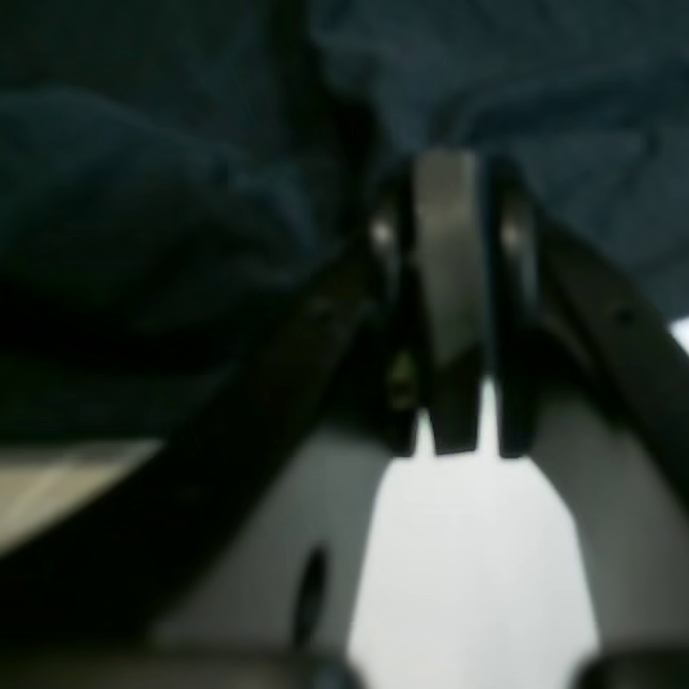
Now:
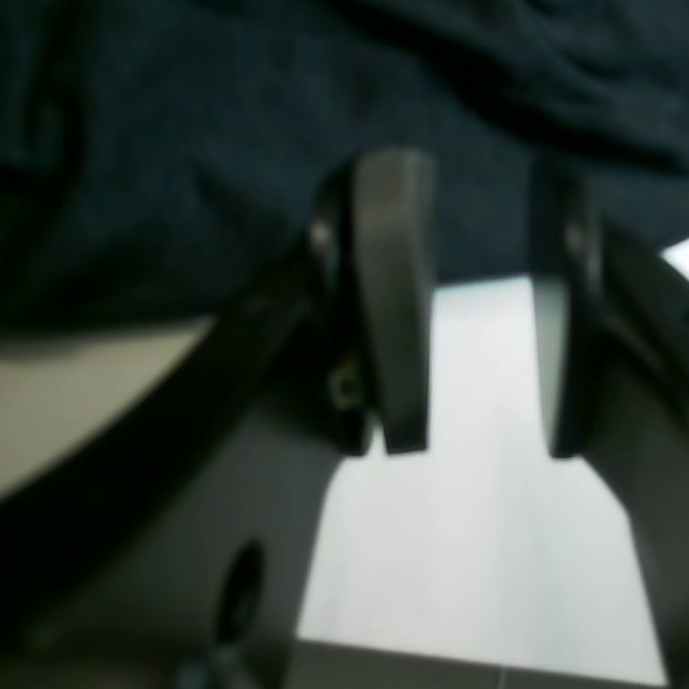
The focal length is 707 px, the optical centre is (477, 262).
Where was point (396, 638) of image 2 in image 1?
out of view
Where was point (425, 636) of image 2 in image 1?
out of view
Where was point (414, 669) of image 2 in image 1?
out of view
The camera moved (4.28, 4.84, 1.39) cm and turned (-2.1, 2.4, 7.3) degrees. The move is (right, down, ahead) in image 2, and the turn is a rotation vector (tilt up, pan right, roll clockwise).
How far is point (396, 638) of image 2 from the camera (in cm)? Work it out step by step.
In image 1: out of view, so can't triangulate
Depth by eye ≈ 16.2 cm
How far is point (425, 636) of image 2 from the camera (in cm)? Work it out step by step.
In image 1: out of view, so can't triangulate
Depth by eye ≈ 16.3 cm
